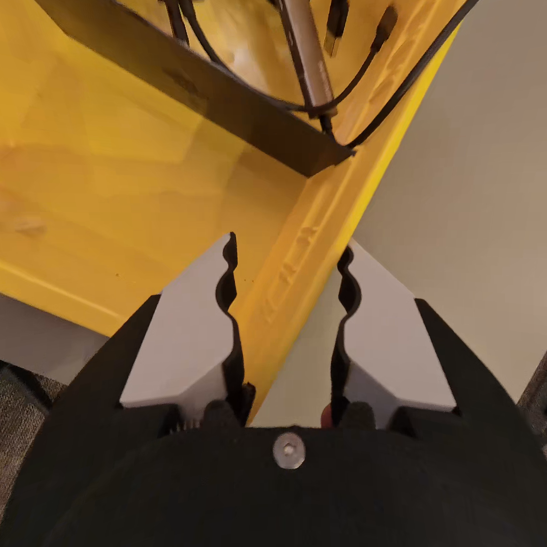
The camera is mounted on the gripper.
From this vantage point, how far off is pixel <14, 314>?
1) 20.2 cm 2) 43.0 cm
1
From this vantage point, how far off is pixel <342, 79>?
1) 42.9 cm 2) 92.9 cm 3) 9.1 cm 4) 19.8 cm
4
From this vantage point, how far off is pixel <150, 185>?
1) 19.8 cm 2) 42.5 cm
1
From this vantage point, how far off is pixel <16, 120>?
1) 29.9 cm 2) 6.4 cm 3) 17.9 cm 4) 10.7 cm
3
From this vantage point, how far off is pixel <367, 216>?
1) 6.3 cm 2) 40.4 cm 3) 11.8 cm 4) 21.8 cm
4
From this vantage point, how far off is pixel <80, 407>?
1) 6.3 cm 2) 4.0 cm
1
